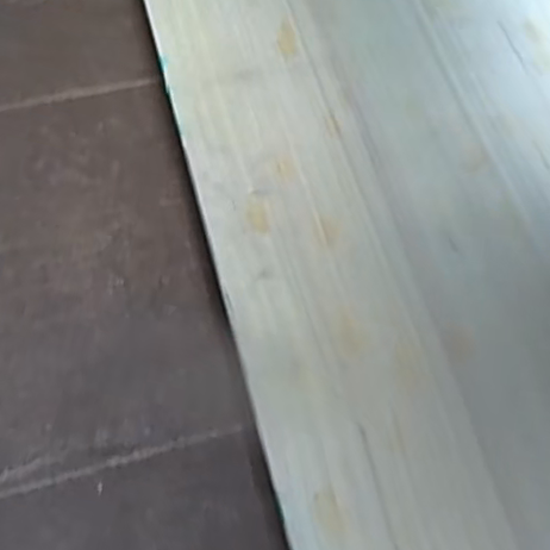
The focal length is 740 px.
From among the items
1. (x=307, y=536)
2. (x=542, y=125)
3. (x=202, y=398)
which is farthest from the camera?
(x=542, y=125)

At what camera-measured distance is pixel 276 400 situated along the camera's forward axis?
0.386 metres

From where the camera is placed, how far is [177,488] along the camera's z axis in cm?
38.3

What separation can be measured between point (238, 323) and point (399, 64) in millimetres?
203

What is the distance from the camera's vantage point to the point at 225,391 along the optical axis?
403 mm

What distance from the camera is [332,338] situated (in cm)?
39.8

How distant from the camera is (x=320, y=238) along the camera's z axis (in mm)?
420

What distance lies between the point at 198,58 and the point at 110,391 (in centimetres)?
21.6

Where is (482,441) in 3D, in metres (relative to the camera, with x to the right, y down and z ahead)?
(0.103, 0.081, 0.384)

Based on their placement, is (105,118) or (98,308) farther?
(105,118)

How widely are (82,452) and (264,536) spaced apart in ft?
0.330

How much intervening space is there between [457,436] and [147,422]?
159 millimetres

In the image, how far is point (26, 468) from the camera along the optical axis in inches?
15.01

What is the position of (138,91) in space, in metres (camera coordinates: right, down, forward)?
(-0.090, -0.121, 0.473)

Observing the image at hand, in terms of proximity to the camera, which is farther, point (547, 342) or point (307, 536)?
point (547, 342)

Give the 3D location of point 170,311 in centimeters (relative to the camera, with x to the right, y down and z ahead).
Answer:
(-5.9, 2.0, 41.5)

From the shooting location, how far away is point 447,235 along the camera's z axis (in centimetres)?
42.5

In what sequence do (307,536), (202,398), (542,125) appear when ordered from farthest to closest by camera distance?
(542,125) → (202,398) → (307,536)

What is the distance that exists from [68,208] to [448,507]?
0.265 metres

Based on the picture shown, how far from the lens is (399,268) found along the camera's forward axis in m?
0.416

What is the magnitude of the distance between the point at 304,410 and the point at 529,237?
0.164 metres

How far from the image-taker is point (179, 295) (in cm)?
41.9
